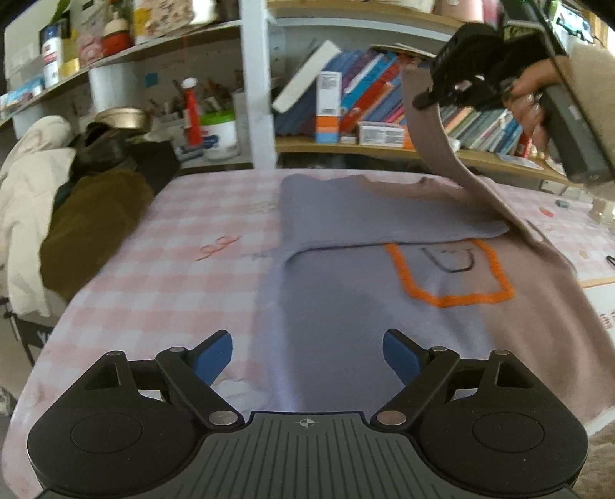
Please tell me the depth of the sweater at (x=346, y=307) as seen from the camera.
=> 24.4 cm
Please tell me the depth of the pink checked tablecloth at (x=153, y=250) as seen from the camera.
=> 33.1 cm
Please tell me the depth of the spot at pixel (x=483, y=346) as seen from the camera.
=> 20.5 cm
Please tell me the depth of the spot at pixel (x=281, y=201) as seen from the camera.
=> 38.0 cm
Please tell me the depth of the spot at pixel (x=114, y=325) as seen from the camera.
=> 23.4 cm
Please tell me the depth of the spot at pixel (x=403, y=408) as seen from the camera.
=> 6.2 cm
